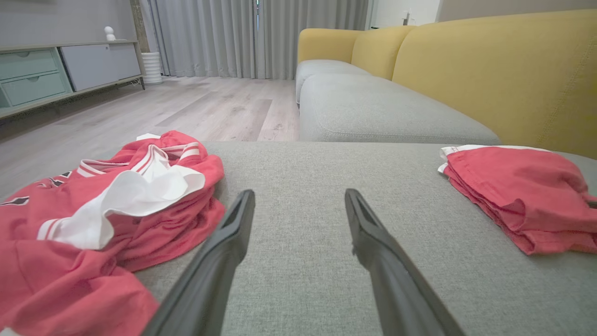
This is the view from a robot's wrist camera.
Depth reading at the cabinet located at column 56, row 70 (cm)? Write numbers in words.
One hundred fifty-one centimetres.
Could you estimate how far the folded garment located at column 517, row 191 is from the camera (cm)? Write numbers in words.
Twenty-three centimetres.
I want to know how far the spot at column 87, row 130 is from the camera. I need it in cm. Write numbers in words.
One hundred forty-six centimetres.
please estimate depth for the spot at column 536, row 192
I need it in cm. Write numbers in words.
Twenty-two centimetres.
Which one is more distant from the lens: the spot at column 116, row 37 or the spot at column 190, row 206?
The spot at column 116, row 37.
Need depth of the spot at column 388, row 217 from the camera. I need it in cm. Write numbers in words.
Twenty-four centimetres.
